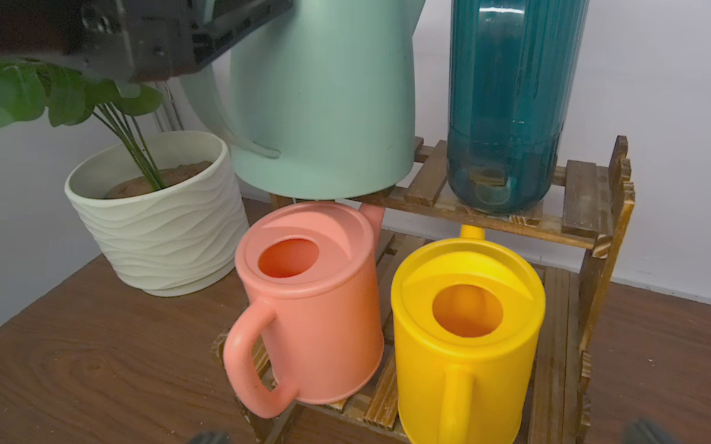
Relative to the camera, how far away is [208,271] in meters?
0.658

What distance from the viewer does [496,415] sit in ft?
0.773

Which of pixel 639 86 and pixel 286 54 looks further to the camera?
pixel 639 86

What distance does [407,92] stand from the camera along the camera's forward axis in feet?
0.932

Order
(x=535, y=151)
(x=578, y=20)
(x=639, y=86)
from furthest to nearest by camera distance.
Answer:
(x=639, y=86) > (x=535, y=151) > (x=578, y=20)

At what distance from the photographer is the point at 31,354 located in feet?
2.055

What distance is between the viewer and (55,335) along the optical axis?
650mm

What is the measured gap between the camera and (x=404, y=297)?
0.784 ft

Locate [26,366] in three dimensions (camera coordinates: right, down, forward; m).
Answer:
(-0.432, 0.180, 0.612)

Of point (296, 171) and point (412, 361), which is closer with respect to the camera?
point (412, 361)

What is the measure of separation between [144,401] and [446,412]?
46.5cm

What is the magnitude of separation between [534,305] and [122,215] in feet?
1.752

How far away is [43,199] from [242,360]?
62.6 cm

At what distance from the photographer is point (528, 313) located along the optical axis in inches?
8.67

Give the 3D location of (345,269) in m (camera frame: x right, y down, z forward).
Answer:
(-0.004, 0.029, 0.268)

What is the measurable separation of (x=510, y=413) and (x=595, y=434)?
0.836 ft

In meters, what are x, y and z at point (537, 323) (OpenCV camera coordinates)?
(0.102, 0.053, 0.214)

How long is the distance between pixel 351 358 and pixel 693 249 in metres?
0.523

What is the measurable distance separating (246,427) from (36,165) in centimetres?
51.3

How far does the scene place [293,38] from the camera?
0.242 metres

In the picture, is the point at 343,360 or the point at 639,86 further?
the point at 639,86

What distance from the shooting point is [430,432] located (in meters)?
0.250

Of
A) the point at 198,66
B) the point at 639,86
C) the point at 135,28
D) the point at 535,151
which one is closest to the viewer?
the point at 135,28
